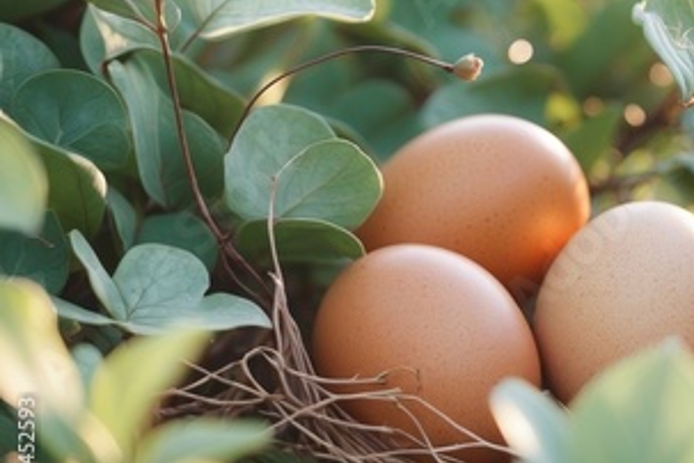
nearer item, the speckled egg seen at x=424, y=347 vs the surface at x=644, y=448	the surface at x=644, y=448
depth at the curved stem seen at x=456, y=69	46.3 cm
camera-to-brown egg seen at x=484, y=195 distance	52.9 cm
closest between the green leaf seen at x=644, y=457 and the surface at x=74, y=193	the green leaf seen at x=644, y=457
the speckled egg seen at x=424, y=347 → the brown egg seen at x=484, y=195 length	5.0 cm
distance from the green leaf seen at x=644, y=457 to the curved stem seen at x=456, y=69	12.3 cm
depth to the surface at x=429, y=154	53.8 cm
